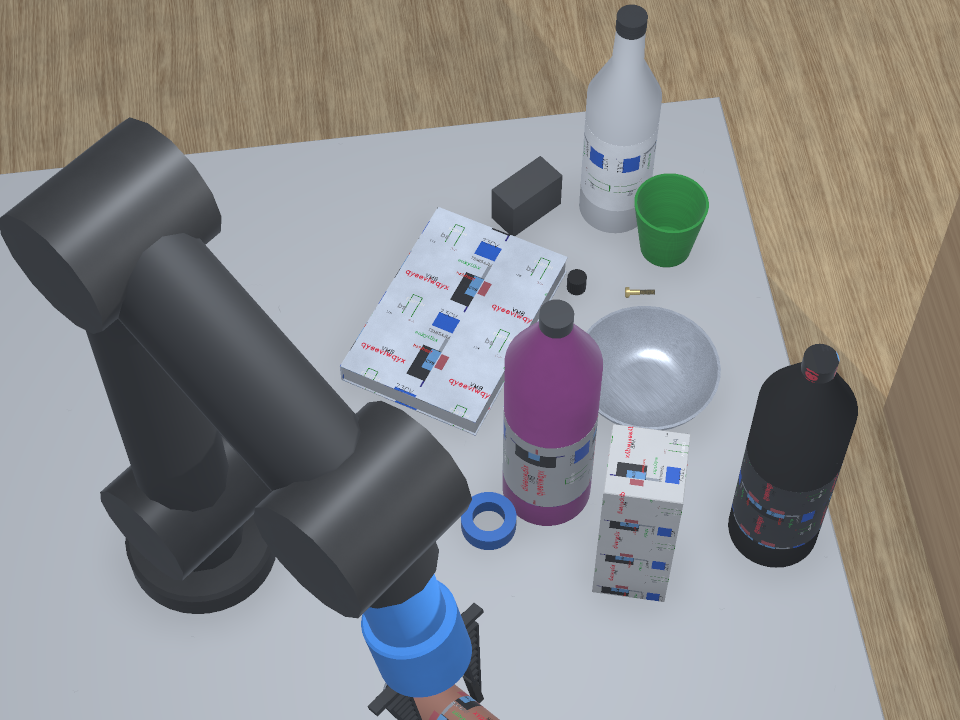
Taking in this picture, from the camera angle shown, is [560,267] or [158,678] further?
[560,267]

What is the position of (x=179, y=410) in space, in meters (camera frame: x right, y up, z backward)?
(-0.247, -0.041, -1.529)

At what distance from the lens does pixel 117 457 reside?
1.873 meters

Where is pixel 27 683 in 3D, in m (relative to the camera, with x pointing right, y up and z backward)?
(-0.424, -0.303, -1.744)

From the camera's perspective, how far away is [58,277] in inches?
52.62

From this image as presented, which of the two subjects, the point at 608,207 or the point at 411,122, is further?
the point at 411,122

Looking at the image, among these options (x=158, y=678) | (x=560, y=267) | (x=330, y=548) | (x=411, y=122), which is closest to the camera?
(x=330, y=548)

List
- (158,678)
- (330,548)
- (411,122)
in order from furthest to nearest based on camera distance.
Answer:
(411,122)
(158,678)
(330,548)

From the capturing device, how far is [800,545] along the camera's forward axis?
69.83 inches

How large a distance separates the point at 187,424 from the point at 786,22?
77.51 inches

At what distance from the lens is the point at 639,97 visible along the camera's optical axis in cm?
184.9

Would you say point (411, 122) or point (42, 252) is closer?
point (42, 252)

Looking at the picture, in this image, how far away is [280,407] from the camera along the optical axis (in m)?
1.332

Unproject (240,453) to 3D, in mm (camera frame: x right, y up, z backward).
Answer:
(-174, -68, -1355)

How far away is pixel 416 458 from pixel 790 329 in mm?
1654

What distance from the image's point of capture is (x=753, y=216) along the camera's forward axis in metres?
3.019

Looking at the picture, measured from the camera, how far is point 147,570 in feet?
5.799

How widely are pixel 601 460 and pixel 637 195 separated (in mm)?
288

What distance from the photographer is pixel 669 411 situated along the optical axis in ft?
6.217

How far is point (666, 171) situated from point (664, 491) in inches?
21.69

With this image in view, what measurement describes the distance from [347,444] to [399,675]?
240 millimetres

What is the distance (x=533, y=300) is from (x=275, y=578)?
39.8cm

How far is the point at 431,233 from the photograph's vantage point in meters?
1.987
